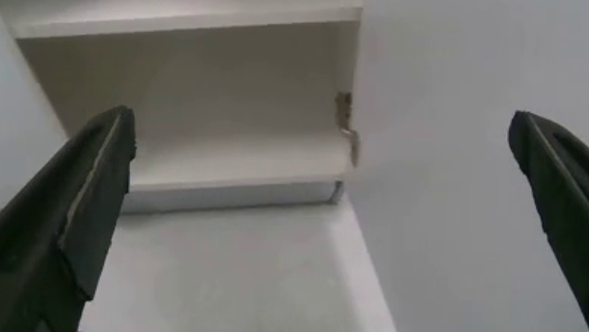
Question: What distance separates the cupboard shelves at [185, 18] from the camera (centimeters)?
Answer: ~50.7 centimeters

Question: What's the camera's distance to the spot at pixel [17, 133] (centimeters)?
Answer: ~61.8 centimeters

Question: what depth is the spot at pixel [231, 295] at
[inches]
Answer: ~28.7 inches

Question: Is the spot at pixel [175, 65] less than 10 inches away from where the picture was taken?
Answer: no

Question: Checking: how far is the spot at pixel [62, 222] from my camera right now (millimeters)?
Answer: ~90 millimeters

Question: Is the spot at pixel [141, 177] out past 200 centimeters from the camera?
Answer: no

